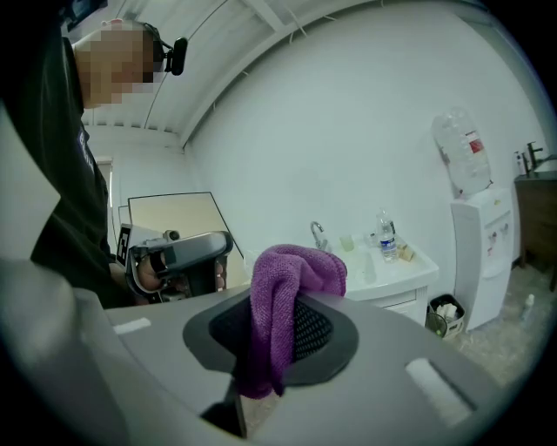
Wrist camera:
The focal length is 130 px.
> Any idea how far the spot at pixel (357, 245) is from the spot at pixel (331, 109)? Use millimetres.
959 mm
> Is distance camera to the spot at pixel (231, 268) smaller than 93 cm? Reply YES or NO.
NO
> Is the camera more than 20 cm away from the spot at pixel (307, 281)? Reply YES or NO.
NO
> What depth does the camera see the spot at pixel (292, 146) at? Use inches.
36.2 in
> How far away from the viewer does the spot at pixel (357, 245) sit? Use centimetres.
78.0 cm
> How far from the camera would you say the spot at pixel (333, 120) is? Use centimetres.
73.8 cm
